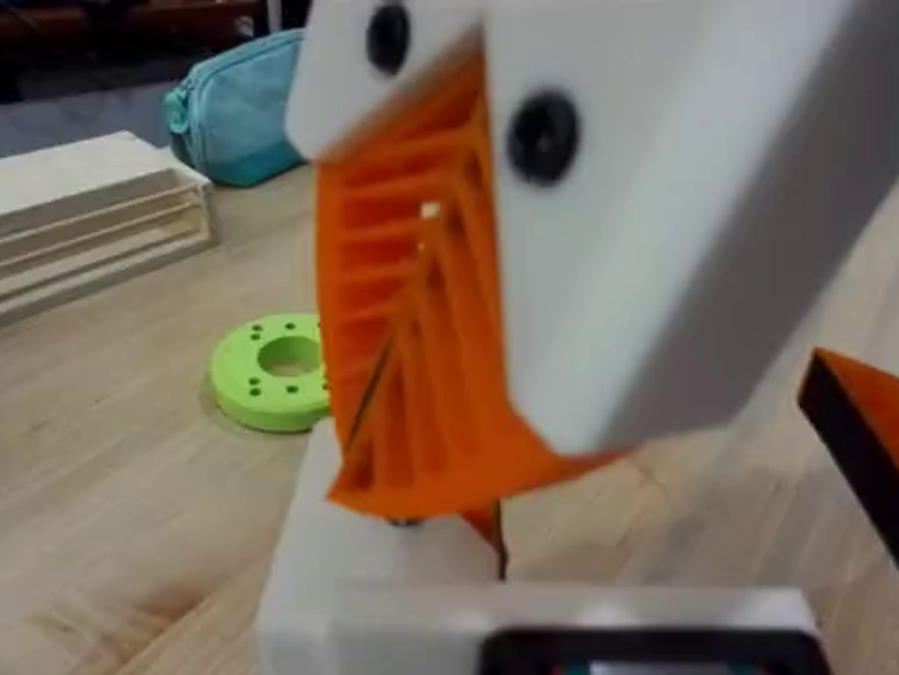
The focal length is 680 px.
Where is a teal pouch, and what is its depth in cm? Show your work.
Position in the image: (227, 104)
Edges: (231, 184), (233, 49)
Size in the image = √((233 − 231)² + (184 − 49)²) = 135 px
True size ≈ 11.2 cm
Distance = focal length × true size / size in the image = 680 × 11.2 / 135 = 56.4 cm
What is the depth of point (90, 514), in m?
0.320
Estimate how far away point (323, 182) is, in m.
0.143
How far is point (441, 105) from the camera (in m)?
0.115
